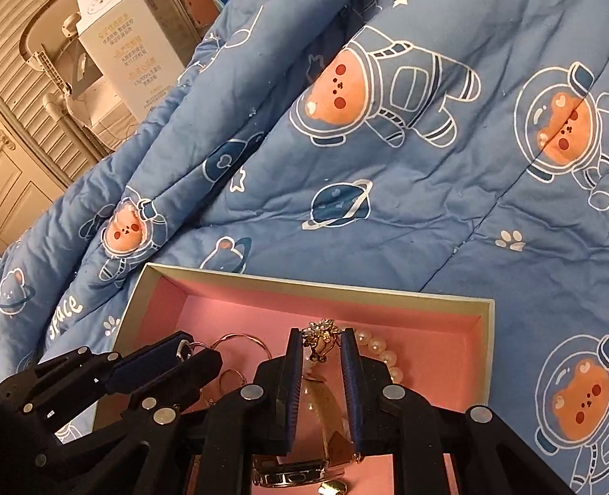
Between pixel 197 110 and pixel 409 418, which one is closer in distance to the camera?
pixel 409 418

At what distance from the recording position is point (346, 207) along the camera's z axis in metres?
0.201

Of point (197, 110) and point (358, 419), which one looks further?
point (197, 110)

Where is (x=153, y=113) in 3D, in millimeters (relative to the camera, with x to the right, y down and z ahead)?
(-147, -131, 229)

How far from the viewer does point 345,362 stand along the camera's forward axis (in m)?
0.097

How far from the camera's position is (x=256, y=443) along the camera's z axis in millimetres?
63

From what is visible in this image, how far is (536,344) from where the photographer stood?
0.114 metres

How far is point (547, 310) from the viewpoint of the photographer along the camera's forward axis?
12.0 cm

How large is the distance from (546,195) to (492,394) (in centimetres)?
12.6

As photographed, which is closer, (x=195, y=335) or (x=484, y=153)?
(x=484, y=153)

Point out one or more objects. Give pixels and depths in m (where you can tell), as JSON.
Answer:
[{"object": "pearl bracelet", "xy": [379, 349]}, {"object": "gold watch", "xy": [295, 476], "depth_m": 0.091}]

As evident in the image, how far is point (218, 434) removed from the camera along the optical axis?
0.059 meters

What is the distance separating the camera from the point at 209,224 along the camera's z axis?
243 mm

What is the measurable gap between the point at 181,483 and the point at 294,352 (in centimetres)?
6.1

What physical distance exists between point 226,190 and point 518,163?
212 millimetres

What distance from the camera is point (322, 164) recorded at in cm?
18.7

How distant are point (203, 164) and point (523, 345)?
23.8cm

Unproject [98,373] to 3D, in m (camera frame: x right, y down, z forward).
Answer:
(-0.108, 0.063, 0.111)
